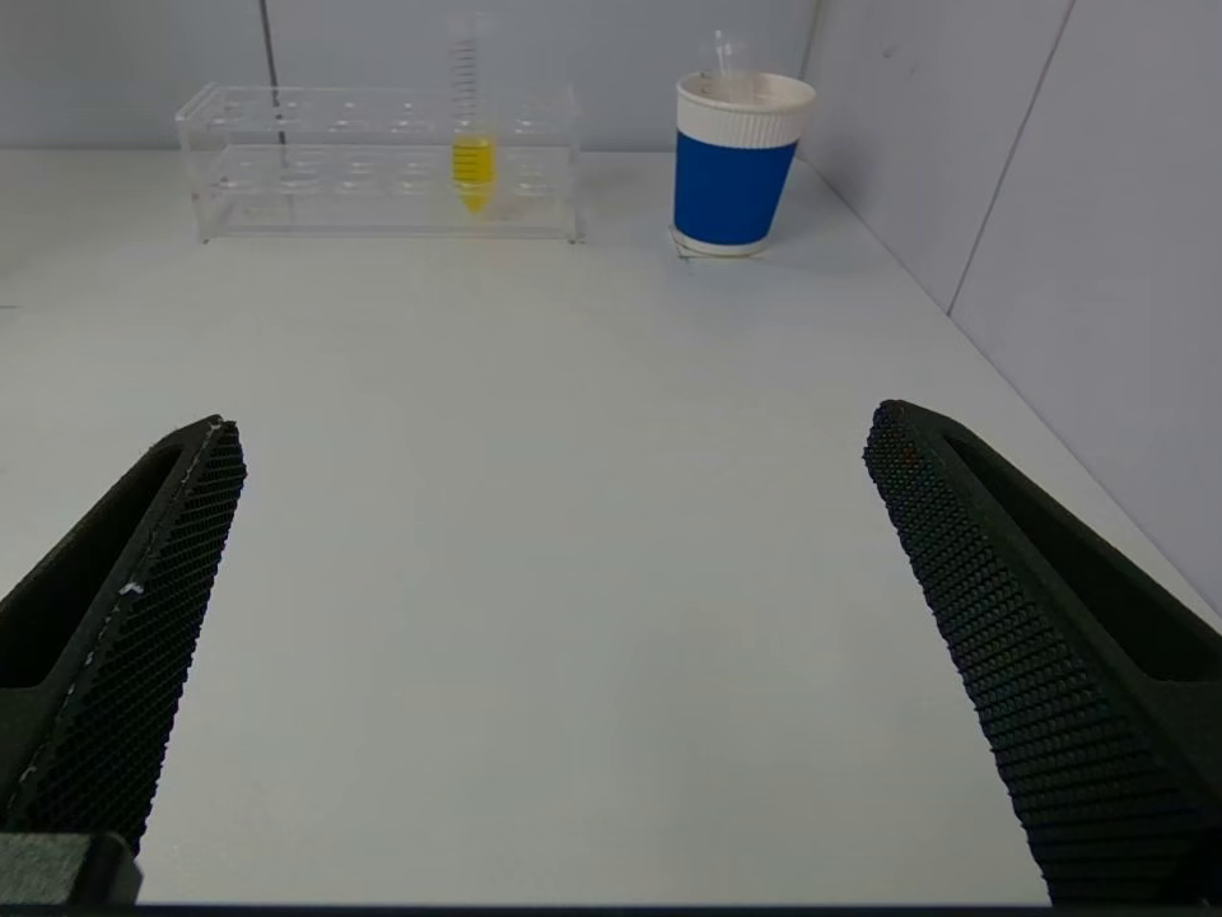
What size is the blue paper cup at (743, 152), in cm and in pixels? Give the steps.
Physical span ~ 11.0 cm
Edges: (740, 255), (746, 72)
Span in the image = sqrt((746 - 740)**2 + (255 - 72)**2) = 183 px
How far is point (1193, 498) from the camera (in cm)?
29.2
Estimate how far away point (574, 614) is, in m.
0.279
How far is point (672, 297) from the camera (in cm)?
46.3
